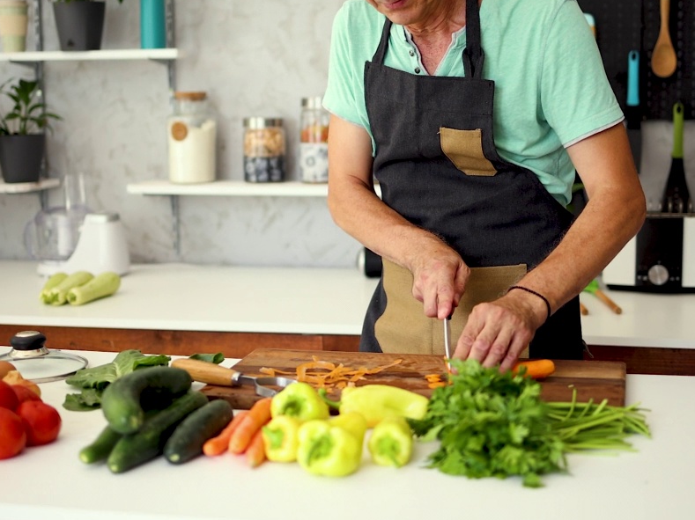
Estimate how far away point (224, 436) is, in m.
1.405
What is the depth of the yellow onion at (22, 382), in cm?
159.2
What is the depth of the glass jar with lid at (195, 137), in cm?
328.3
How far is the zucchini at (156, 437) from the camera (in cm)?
138.0
